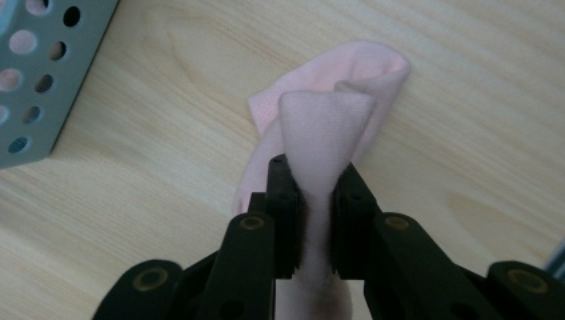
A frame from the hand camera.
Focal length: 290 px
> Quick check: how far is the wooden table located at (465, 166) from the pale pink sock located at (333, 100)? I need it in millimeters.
Roughly 90 millimeters.
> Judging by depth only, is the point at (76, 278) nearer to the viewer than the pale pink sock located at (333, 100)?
No.
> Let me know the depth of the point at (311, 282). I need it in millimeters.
Roughly 89 millimeters.
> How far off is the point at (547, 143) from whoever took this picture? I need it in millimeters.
Roughly 132 millimeters.
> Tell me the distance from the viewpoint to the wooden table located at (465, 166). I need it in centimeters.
Roughly 13.6 centimeters.
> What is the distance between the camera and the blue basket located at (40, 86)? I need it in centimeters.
Roughly 12.0 centimeters.
